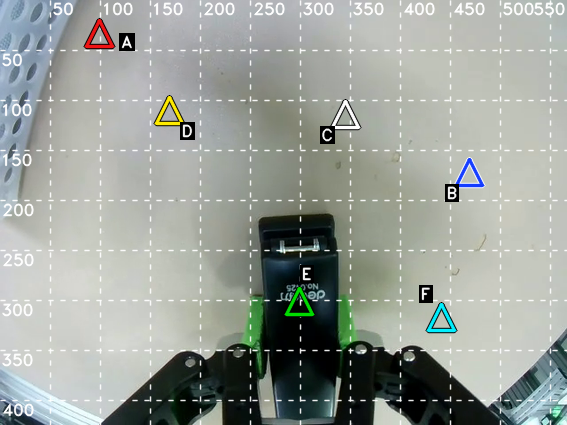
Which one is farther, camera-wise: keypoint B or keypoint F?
keypoint F
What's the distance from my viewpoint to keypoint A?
about 9.7 centimeters
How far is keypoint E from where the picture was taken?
about 11.7 centimeters
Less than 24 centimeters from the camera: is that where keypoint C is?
yes
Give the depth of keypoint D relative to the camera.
about 11.1 centimeters
